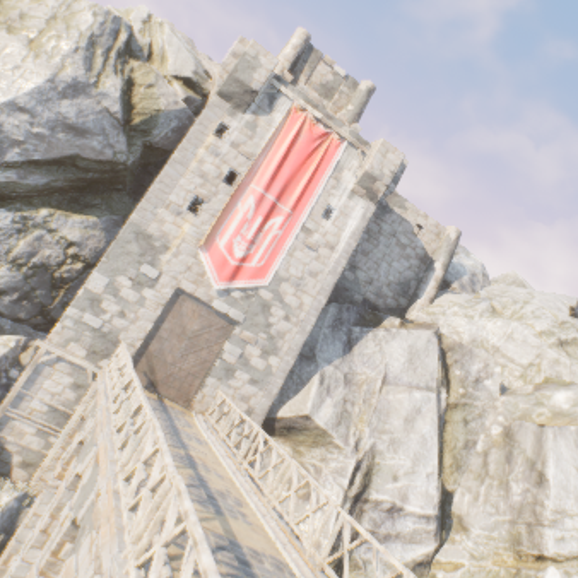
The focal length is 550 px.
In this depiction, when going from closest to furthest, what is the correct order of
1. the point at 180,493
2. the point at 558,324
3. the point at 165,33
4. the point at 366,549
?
the point at 180,493 → the point at 366,549 → the point at 165,33 → the point at 558,324

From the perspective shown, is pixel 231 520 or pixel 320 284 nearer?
pixel 231 520

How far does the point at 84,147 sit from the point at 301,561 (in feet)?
58.5

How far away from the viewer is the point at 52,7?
23.0 meters

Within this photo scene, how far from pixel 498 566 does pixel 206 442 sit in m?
12.3

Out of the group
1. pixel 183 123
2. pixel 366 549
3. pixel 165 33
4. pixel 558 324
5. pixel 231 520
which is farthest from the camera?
pixel 558 324

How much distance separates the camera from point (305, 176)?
2464cm

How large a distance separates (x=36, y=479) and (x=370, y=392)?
44.3 ft

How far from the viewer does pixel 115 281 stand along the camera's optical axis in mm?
22521

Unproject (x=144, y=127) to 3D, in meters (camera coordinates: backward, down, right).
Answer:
(-24.33, -7.22, -6.23)

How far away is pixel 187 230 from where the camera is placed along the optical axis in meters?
23.3

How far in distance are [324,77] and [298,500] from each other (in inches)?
859

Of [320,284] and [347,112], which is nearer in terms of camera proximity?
[320,284]

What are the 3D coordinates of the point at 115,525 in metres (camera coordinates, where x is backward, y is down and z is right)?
(-8.86, 3.33, -2.42)

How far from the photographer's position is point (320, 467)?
24.5 meters

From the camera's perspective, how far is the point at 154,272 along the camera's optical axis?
22.9m

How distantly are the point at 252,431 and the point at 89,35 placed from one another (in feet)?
56.5

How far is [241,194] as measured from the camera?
23.8m

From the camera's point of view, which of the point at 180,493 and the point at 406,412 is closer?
the point at 180,493

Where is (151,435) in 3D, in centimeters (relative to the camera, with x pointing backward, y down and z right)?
(-1021, 242, -227)

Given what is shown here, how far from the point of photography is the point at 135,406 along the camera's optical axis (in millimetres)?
12947

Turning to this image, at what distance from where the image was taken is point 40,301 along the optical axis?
23.2 metres

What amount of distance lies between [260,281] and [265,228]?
7.59ft
